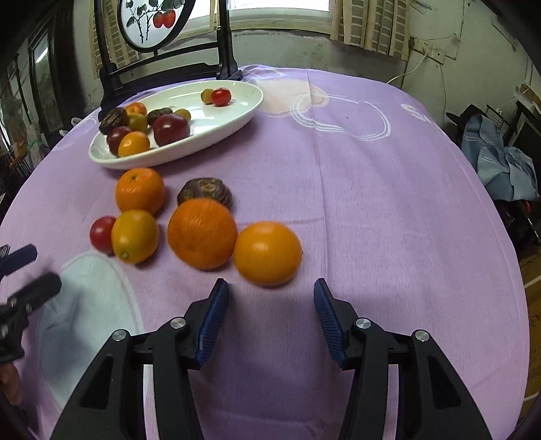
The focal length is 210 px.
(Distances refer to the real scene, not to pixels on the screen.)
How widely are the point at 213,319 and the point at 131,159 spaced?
16.1cm

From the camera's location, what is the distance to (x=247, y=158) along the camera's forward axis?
198 millimetres

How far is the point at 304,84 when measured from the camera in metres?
0.310

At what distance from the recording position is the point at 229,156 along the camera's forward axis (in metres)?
0.201

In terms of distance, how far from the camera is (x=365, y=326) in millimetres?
73

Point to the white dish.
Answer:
[236, 115]

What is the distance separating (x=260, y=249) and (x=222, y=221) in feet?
0.089

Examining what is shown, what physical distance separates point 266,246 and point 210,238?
0.030 metres

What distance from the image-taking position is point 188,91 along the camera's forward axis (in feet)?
0.965

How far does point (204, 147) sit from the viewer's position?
187 millimetres

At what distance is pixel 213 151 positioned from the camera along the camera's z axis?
207 millimetres

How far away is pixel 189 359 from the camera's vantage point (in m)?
0.062

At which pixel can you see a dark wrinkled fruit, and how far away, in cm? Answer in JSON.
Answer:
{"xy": [204, 191], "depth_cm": 14.7}

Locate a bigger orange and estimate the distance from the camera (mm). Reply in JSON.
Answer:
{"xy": [202, 233], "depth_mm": 106}

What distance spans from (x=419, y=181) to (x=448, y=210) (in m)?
0.045

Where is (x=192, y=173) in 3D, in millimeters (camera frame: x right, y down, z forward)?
(-76, -56, 187)

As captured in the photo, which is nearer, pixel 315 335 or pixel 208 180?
pixel 315 335

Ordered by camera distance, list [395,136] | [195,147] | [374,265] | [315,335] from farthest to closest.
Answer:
[395,136] → [195,147] → [374,265] → [315,335]

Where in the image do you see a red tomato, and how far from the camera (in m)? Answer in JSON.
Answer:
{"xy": [102, 233], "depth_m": 0.120}

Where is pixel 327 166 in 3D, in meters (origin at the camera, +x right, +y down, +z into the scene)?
(0.054, -0.061, 0.188)

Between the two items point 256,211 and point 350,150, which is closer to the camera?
point 256,211
